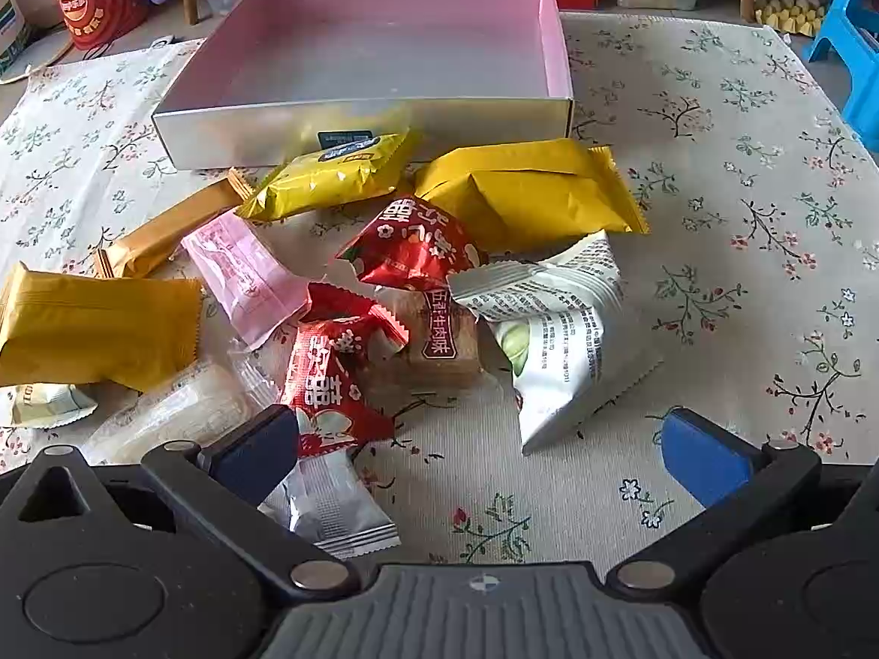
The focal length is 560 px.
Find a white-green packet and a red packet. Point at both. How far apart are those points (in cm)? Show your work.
White-green packet: pixel (561, 318), depth: about 20.7 cm
Red packet: pixel (344, 332), depth: about 20.7 cm
Gap in the image plane: about 8.2 cm
Depth gap = 20.7 - 20.7 = 0.0 cm
Total distance = sqrt(gap in the image plane^2 + depth gap^2) = sqrt(8.2^2 + 0.0^2) = 8.2 cm
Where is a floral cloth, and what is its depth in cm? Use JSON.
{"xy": [790, 298], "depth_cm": 26.2}
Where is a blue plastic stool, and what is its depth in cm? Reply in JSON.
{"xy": [878, 78], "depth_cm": 78.6}
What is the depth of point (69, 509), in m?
0.067
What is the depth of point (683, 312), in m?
0.257
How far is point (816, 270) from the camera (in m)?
0.275
